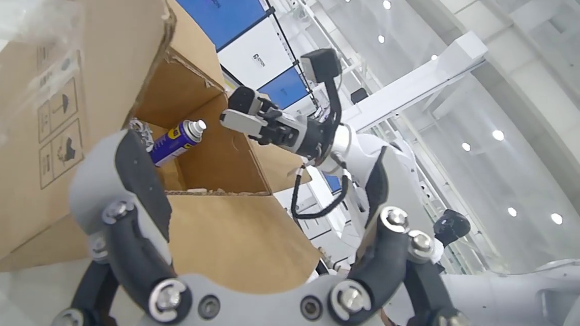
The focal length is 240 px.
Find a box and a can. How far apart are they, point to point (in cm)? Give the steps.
Box: pixel (56, 133), depth ≈ 17.1 cm
Can: pixel (178, 140), depth ≈ 39.8 cm
Gap across the image ≈ 1.7 cm
Depth gap = 39.8 − 17.1 = 22.7 cm
Total distance = √(gap across the image² + depth gap²) = √(1.7² + 22.7²) = 22.8 cm
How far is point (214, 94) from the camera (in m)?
0.491
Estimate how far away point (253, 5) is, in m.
2.934
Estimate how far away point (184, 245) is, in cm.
17.1
